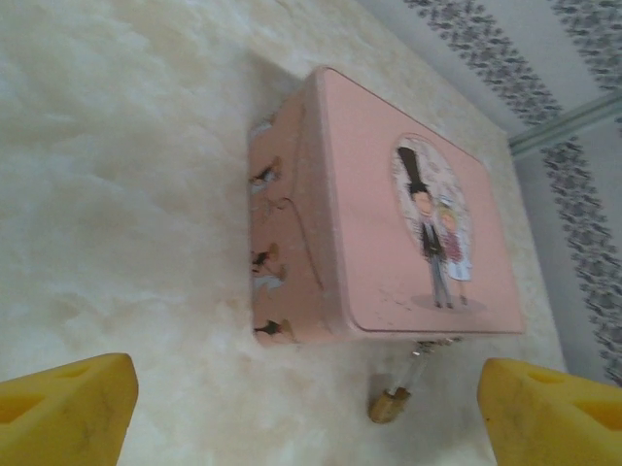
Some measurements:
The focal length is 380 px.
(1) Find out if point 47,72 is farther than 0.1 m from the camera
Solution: Yes
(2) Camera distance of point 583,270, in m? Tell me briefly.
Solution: In this image, the depth of point 583,270 is roughly 0.707 m.
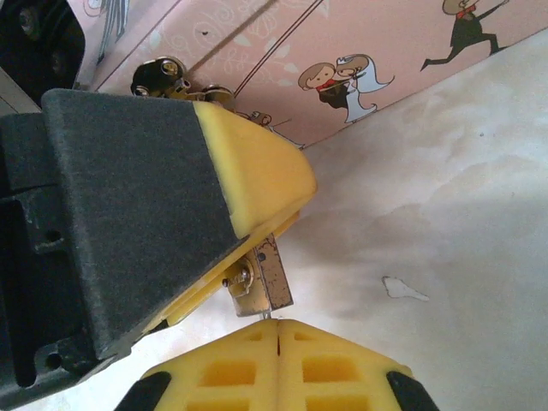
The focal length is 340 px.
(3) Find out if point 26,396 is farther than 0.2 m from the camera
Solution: No
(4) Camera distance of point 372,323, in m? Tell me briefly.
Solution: In this image, the depth of point 372,323 is roughly 0.121 m.
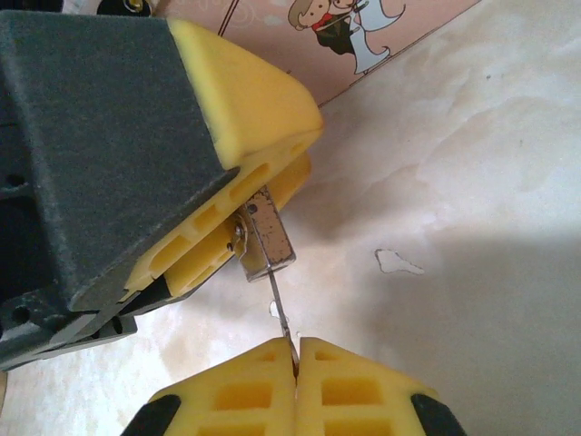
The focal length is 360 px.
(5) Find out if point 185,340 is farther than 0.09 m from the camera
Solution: Yes
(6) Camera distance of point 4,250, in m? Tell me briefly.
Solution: In this image, the depth of point 4,250 is roughly 0.070 m.
